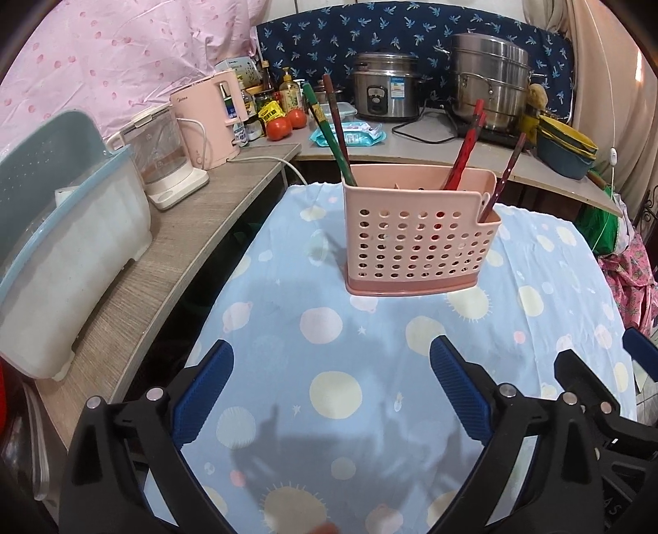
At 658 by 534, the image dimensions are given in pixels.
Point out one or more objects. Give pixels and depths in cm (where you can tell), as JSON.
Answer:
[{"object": "wooden counter", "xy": [164, 263], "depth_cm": 33.5}, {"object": "pink perforated utensil holder", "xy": [418, 234], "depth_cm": 24.6}, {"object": "pink kettle", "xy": [214, 115], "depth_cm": 49.9}, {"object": "glass kettle", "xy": [164, 160]}, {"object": "rice cooker", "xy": [386, 88], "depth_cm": 66.2}, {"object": "white bin", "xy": [61, 255]}]

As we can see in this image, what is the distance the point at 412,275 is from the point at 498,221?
0.124 m

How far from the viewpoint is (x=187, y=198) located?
478mm

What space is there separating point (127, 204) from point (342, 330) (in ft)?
1.207

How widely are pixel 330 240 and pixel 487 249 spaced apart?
0.746 feet

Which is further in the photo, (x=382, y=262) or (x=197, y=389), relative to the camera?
(x=382, y=262)

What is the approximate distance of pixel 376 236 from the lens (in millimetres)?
254

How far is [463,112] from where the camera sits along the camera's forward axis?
2.051ft

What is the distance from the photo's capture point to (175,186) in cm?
47.6

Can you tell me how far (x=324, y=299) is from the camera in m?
0.315

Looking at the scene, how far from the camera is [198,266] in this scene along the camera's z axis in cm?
33.7

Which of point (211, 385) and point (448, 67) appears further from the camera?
point (448, 67)

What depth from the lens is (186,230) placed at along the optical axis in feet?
1.280

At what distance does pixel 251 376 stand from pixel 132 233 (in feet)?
0.968

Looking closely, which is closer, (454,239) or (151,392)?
(151,392)

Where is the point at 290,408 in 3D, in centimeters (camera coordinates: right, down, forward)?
(-3.9, 14.4, 22.7)

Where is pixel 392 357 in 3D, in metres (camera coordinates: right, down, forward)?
(0.068, 0.098, 0.255)

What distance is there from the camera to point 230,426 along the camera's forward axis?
0.213 meters
